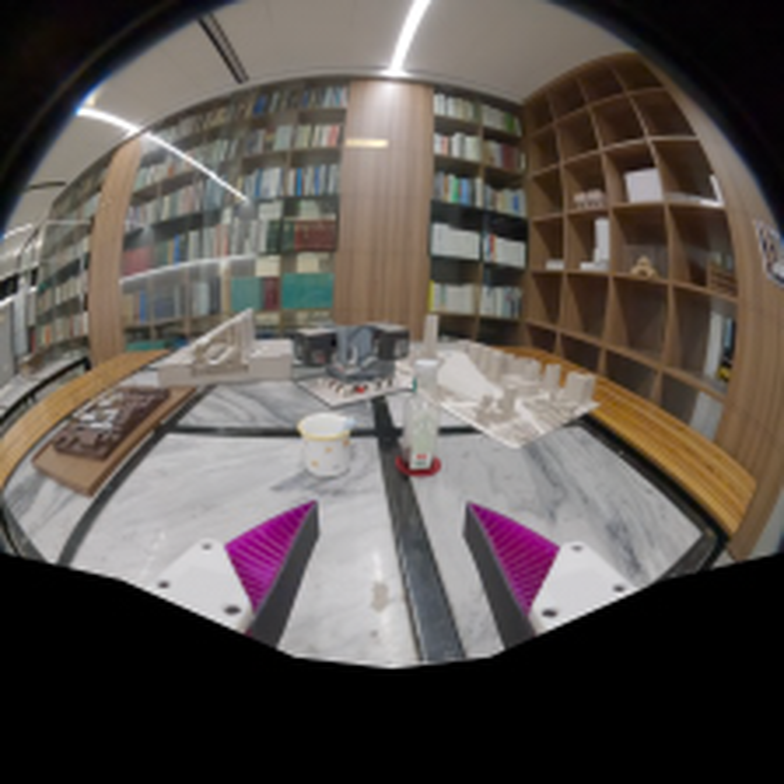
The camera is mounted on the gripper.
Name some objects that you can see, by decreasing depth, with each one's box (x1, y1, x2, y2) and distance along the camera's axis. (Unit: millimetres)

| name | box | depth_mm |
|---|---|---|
| wooden shelf | [528, 276, 564, 326] | 2594 |
| wooden shelf | [560, 332, 602, 371] | 2284 |
| wooden shelf | [528, 172, 564, 217] | 2158 |
| wooden shelf | [560, 276, 609, 340] | 2118 |
| wooden shelf | [606, 346, 658, 399] | 1884 |
| wooden shelf | [606, 280, 668, 360] | 1816 |
| white architectural model | [158, 312, 294, 385] | 996 |
| white architectural model | [438, 340, 595, 448] | 941 |
| clear glass bottle | [402, 360, 441, 472] | 528 |
| white mug | [298, 413, 354, 476] | 502 |

